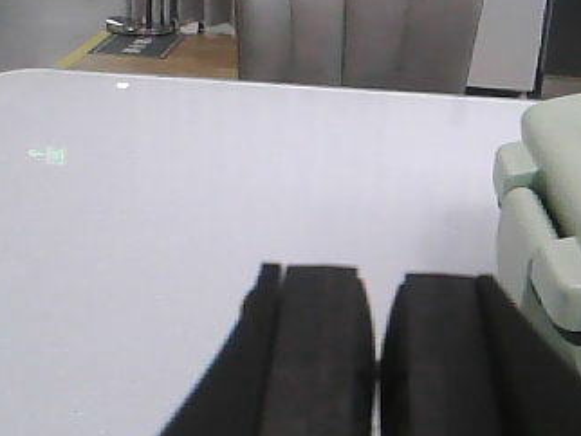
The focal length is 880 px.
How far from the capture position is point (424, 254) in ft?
1.902

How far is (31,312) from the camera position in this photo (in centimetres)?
51.0

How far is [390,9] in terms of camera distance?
172.0 cm

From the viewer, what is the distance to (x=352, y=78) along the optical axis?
1.787 metres

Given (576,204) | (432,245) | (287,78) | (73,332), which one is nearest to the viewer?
(576,204)

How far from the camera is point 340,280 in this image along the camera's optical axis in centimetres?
11.0

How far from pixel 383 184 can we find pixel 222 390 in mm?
604

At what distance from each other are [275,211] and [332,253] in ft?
0.241

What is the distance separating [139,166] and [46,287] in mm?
187

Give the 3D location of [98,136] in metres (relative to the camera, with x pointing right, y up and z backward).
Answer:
(-0.159, 0.069, -0.759)

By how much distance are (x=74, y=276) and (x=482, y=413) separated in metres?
0.479

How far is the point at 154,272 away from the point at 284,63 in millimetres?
1189

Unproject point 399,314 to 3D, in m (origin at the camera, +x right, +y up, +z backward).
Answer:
(0.013, -0.011, -0.105)

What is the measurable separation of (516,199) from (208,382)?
0.410 m

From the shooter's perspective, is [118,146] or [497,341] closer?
[497,341]

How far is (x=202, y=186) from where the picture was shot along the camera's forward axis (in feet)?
2.199

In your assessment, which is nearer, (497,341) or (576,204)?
(497,341)

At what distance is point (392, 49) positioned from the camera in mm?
1747

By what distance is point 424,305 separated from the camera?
10.6cm

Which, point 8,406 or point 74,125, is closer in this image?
point 8,406

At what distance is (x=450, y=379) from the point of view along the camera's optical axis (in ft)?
0.306

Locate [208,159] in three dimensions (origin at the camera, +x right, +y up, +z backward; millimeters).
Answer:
(-65, 47, -718)

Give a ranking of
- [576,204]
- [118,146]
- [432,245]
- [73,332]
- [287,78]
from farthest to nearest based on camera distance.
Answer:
[287,78]
[118,146]
[432,245]
[73,332]
[576,204]
